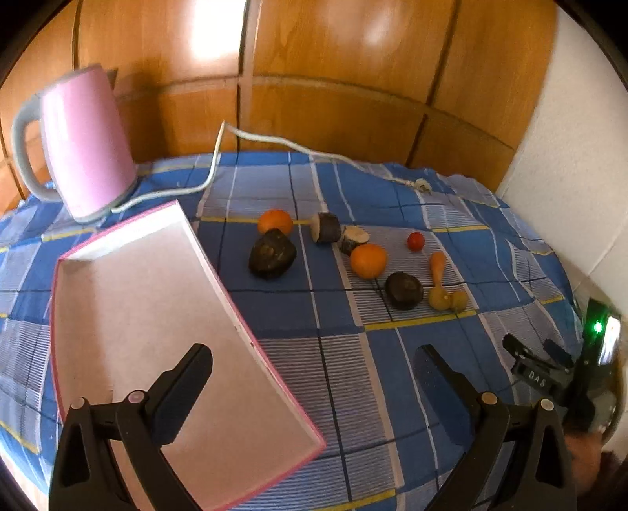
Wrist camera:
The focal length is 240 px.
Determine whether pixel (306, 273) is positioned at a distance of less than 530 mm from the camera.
Yes.
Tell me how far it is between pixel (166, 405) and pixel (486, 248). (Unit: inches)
Straight line: 18.1 in.
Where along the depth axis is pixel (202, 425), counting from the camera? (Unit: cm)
14.0 cm, roughly.
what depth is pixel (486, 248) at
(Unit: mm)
It's roughly 341 mm from the lens.
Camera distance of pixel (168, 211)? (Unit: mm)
Roughly 250 mm from the viewpoint.
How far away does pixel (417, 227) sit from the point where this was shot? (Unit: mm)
353 mm from the camera.
